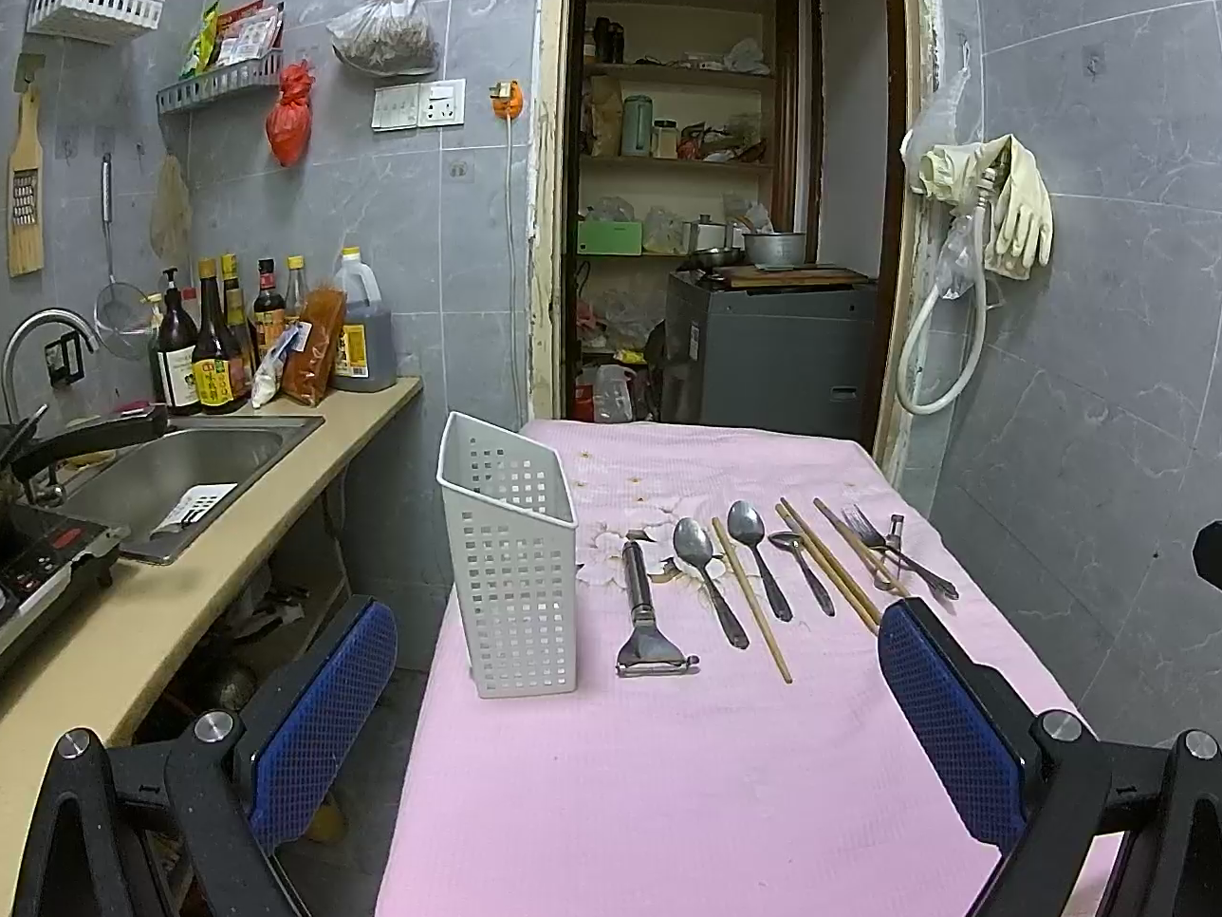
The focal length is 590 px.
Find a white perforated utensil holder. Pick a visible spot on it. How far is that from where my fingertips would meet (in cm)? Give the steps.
Where the fingertips would meet: pixel (637, 589), depth ~ 13.1 cm
White perforated utensil holder: pixel (517, 543), depth ~ 32.2 cm
Forward = object depth - fingertip depth = 32.2 - 13.1 = 19.1 cm
Right of the fingertips ~ -6.8 cm
Down from the fingertips ~ 2.5 cm
Distance = sqrt(forward**2 + right**2 + down**2) = sqrt(19.1**2 + (-6.8)**2 + 2.5**2) = 20.4 cm
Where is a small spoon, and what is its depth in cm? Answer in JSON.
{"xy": [786, 543], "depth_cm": 56.0}
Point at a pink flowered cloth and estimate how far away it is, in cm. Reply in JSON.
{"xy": [729, 834], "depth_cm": 26.7}
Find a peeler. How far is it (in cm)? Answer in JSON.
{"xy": [644, 654], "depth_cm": 41.1}
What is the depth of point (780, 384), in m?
1.464
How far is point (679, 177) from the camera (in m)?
2.189
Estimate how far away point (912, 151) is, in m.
0.905
